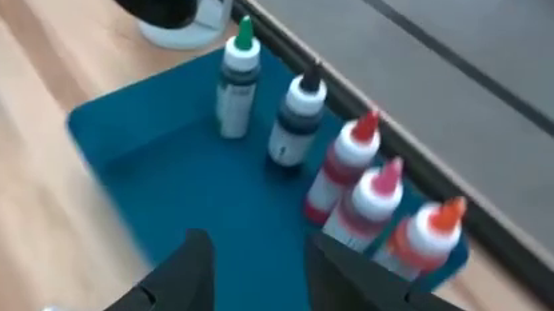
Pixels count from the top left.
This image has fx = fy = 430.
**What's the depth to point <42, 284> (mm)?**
299 millimeters

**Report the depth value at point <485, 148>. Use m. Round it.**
1.65 meters

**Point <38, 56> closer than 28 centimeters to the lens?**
no

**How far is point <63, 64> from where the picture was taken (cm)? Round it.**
43 centimeters

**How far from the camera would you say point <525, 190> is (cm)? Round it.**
156 centimeters

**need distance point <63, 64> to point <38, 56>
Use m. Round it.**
0.03 meters

